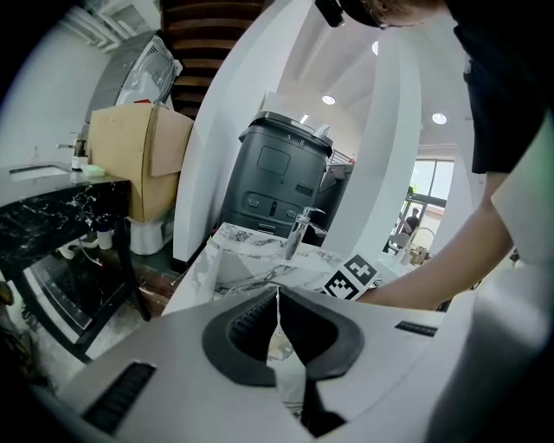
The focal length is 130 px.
In camera coordinates, point (311, 116) has a depth of 3634 mm.
The estimated distance from point (382, 266) to point (311, 116) is 4939 mm.
The range from the camera to point (157, 242) is 746 mm.
